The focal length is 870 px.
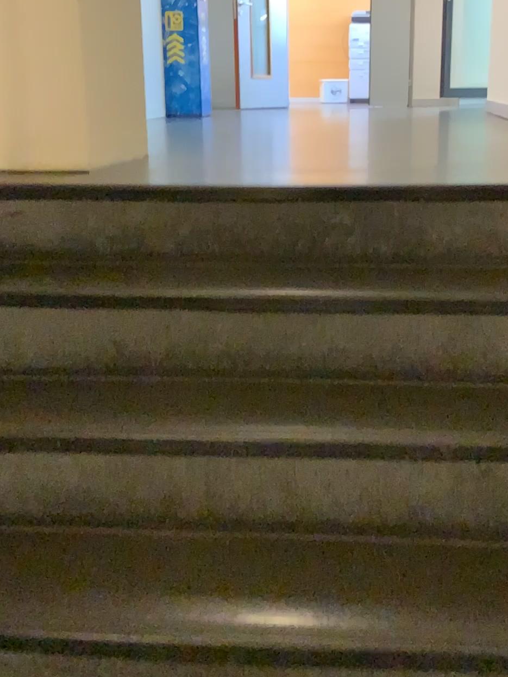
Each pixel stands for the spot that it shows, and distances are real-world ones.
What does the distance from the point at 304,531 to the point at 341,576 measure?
0.13m

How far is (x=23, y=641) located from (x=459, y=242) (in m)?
1.11

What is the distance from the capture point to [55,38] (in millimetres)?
2049

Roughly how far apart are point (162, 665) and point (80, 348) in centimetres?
66

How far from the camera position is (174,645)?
1194 millimetres

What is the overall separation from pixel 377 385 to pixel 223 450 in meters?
0.31

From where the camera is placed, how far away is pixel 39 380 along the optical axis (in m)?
1.61

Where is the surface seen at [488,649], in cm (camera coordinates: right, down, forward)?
(30, 40, 113)

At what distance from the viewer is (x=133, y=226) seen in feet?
6.17

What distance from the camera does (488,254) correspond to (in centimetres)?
176

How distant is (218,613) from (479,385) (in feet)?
2.04

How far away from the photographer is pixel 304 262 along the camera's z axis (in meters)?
1.80

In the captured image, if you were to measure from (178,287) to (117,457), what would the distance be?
0.38 m

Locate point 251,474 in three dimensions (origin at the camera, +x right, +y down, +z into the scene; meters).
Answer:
(0.00, 0.22, 1.41)

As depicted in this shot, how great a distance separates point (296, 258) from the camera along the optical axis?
1808 mm

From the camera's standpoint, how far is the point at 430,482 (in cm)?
137

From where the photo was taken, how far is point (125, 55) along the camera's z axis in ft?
7.93

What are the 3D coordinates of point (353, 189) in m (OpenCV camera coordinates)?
(0.21, -0.31, 1.79)
